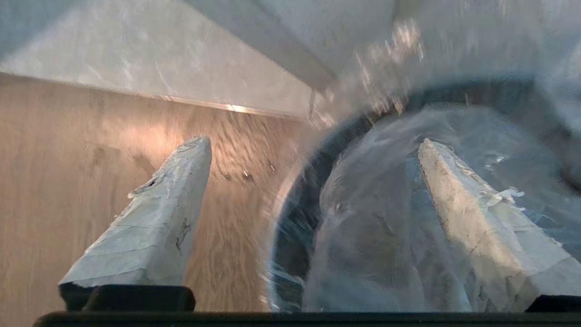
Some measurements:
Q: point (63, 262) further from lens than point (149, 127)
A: Yes.
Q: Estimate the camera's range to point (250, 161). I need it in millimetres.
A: Approximately 514 millimetres.
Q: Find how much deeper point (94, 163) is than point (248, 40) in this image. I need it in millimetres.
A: Depth difference is 164 millimetres.
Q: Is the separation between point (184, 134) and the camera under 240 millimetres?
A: No.
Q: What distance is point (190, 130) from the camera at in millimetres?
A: About 569 millimetres.
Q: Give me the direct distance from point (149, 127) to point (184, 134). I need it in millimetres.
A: approx 96 millimetres
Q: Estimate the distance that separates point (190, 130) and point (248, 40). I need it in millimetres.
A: About 201 millimetres, straight-line.
